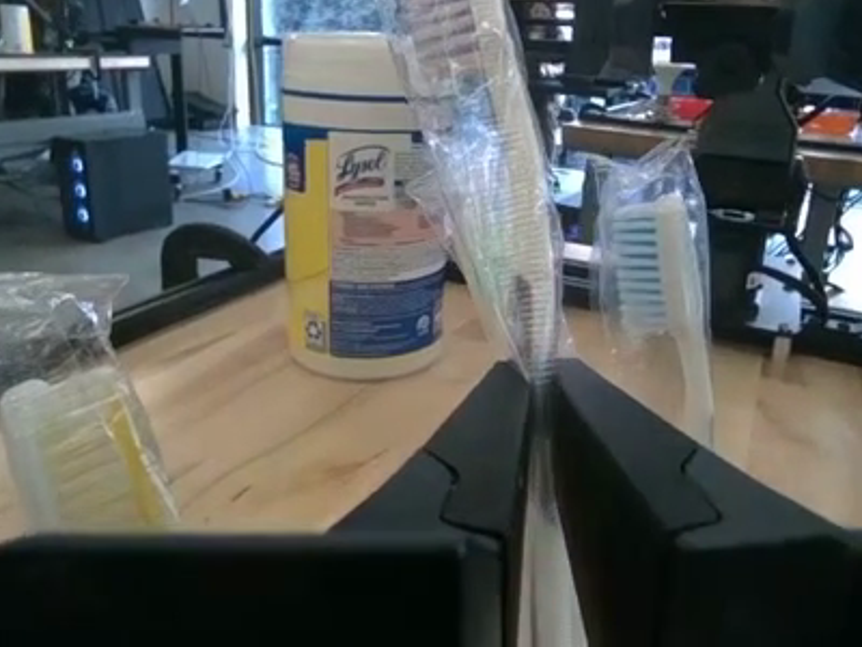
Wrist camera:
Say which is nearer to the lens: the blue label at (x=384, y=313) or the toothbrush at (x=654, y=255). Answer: The toothbrush is closer.
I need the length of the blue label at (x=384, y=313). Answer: Looks like 7.1cm.
